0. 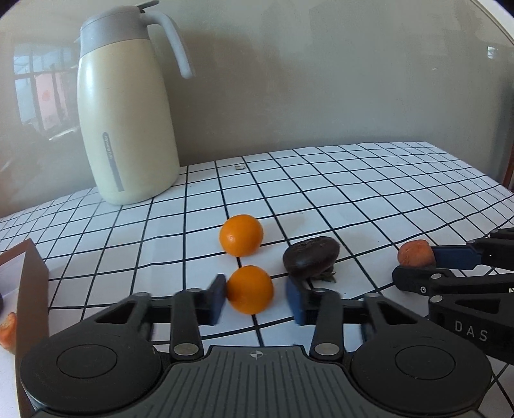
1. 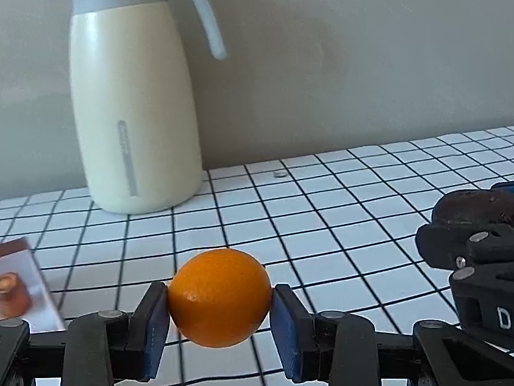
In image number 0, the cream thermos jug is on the left.
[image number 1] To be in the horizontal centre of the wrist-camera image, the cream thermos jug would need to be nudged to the right.
